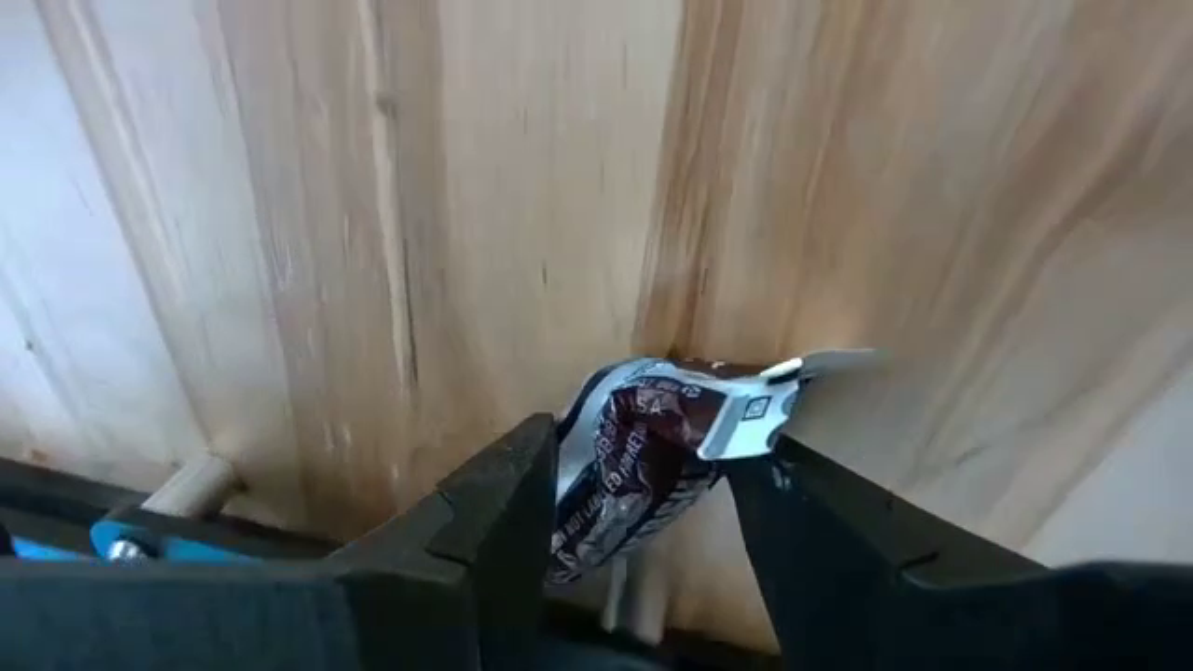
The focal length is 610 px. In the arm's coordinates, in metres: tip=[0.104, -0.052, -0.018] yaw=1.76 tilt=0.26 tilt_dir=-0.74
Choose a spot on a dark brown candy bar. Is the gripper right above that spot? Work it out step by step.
Dark brown candy bar: at (634, 457)
Where the gripper would land: (656, 446)
Error right in the picture ≈ -0.001 m
Error up in the picture ≈ 0.009 m
Picture right, in the arm's axes = (cos(yaw), sin(yaw)) = (cos(1.76), sin(1.76)) = (-0.188, 0.982)
Picture up, in the arm's axes = (-sin(yaw), cos(yaw)) = (-0.982, -0.188)
Move = error right × picture right + error up × picture up = -0.001 × (-0.188, 0.982) + 0.009 × (-0.982, -0.188) = (-0.009, -0.003) m
New position = tip + move = (0.104, -0.052) + (-0.009, -0.003) = (0.095, -0.055) m
Length of the move = √((-0.009)² + (-0.003)²) = 0.009 m
Lined up (within 0.02 m)? 0.009 < 0.02, so yes
